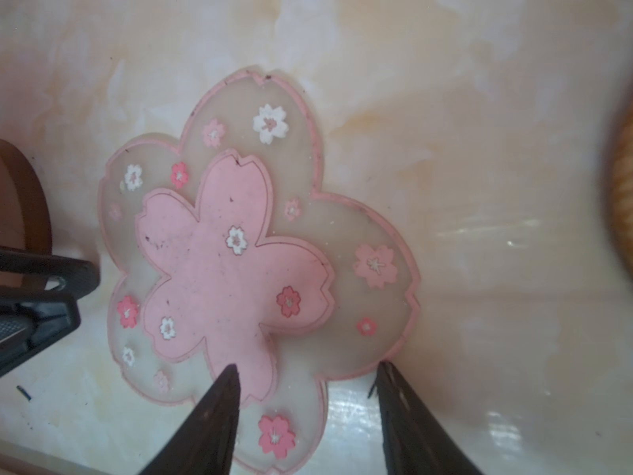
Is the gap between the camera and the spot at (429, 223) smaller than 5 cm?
No
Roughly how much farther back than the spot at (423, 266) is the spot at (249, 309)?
About 2.1 cm
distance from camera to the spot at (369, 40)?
About 9.0 cm
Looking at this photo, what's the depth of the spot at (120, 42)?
About 12.0 cm
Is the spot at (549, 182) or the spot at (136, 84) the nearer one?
The spot at (549, 182)
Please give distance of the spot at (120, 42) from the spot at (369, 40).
About 11.8 cm
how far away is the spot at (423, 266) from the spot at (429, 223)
About 1.4 cm
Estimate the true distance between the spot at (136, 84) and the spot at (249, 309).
About 11.1 cm
